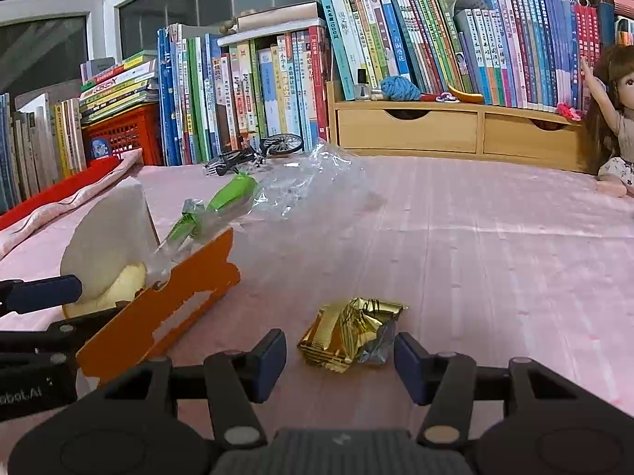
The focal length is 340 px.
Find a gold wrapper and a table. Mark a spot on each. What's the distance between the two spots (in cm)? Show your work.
Gold wrapper: pixel (352, 334), depth ≈ 16.0 cm
Table: pixel (508, 256), depth ≈ 24.4 cm
Offset across the image ≈ 12.9 cm
Depth offset = 24.4 − 16.0 = 8.4 cm
Distance = √(offset across the image² + depth offset²) = √(12.9² + 8.4²) = 15.4 cm
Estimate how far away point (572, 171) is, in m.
0.445
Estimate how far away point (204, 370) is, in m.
0.081
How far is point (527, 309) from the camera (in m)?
0.189
